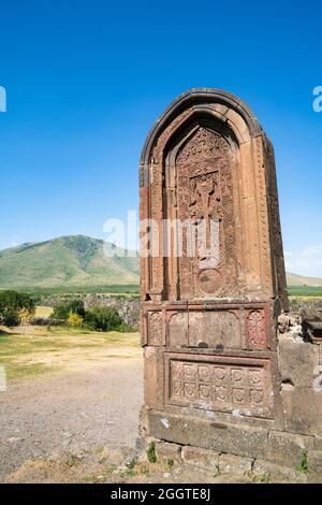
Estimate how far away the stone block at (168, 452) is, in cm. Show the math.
Edge pixels: (155, 451), (181, 451)
True size ~ 36.0 cm
Apparent size = 181 - 155 = 26 px
Focal length ~ 350 px
Depth = focal length * true size / apparent size = 350 * 36.0 / 26 = 484.6 cm
